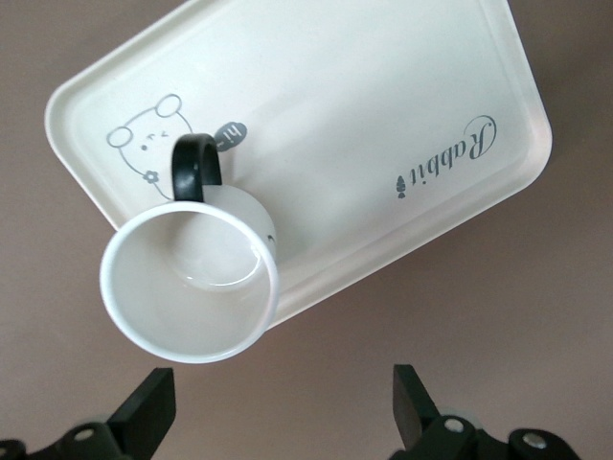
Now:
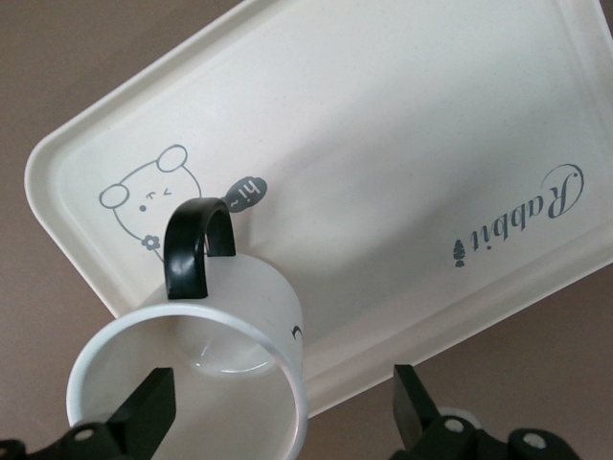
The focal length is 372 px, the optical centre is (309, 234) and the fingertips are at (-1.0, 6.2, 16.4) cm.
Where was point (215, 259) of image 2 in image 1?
[206, 186]
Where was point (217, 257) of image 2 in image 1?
[208, 185]
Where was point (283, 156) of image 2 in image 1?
[259, 105]
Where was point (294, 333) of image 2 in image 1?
[269, 239]
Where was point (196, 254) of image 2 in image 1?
[195, 172]
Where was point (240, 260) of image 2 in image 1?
[227, 187]
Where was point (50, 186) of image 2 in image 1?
[65, 127]
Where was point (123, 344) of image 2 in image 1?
[135, 246]
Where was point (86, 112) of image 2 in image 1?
[96, 64]
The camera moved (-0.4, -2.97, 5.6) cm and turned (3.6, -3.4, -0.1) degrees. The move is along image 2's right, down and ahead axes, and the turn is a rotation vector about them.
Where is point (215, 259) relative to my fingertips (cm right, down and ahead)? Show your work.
Same point in image 1: (206, 186)
Lens distortion: small
With the camera's turn undone = (206, 186) rotated by (-3.6, 3.4, 0.1) degrees = (230, 210)
Parallax in y = 210 − 259 = -49 px
Pixels from centre = 210 − 234 = -24 px
Depth = (focal length × move down − pixels from centre × move ahead) ÷ parallax = (372 × (-2.97) − (-24) × 5.6) ÷ (-49) = (-1104.84 − (-134.4)) ÷ (-49) = -970.44 ÷ (-49) = 19.8 cm
Right of the camera = (x − centre x) × depth ÷ focal length = (215 − 309) × 19.8 ÷ 372 = -5.0 cm
Down from the camera = (y − centre y) × depth ÷ focal length = (259 − 234) × 19.8 ÷ 372 = 1.3 cm
Offset = (right, down, depth) − fingertips = (-5.0, 1.3, 19.8) − (-1.0, 6.2, 16.4) = (-4.0, -4.9, 3.4) cm
Between the fingers? no
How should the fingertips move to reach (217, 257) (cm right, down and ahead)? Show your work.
Same point in image 1: (208, 185)
Lens distortion: small
With the camera's turn undone = (208, 185) rotated by (-3.6, 3.4, 0.1) degrees = (232, 209)
Parallax in y = 209 − 257 = -48 px
Pixels from centre = 209 − 234 = -25 px
Depth = (focal length × move down − pixels from centre × move ahead) ÷ parallax = (372 × (-2.97) − (-25) × 5.6) ÷ (-48) = (-1104.84 − (-140)) ÷ (-48) = -964.84 ÷ (-48) = 20.1 cm
Right of the camera = (x − centre x) × depth ÷ focal length = (217 − 309) × 20.1 ÷ 372 = -5.0 cm
Down from the camera = (y − centre y) × depth ÷ focal length = (257 − 234) × 20.1 ÷ 372 = 1.2 cm
Offset = (right, down, depth) − fingertips = (-5.0, 1.2, 20.1) − (-1.0, 6.2, 16.4) = (-4.0, -5.0, 3.7) cm
Between the fingers? no
